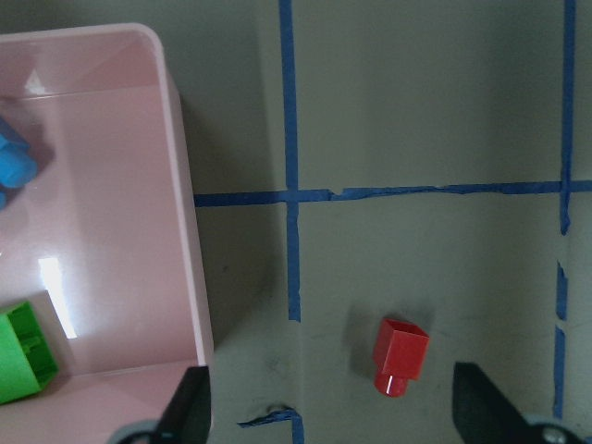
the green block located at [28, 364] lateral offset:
left: 20.6 cm
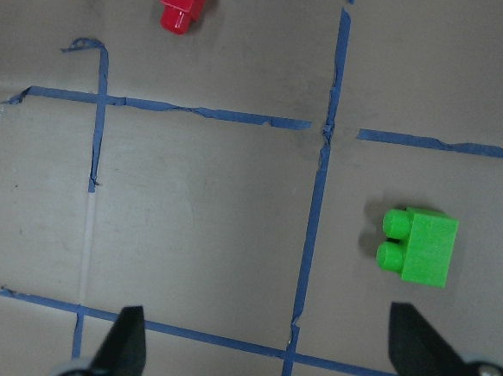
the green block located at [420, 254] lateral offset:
right: 15.1 cm
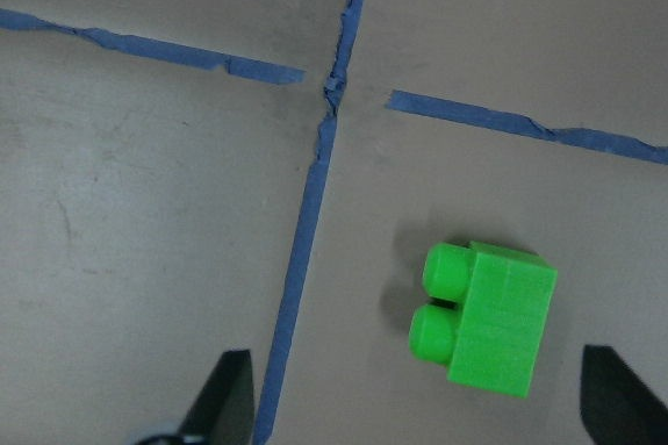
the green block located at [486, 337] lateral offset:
right: 3.9 cm
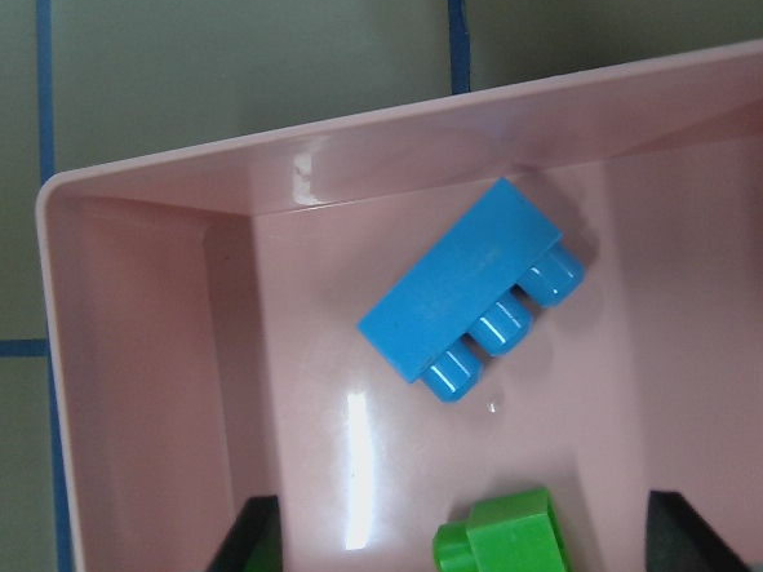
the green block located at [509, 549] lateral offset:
right: 3.0 cm
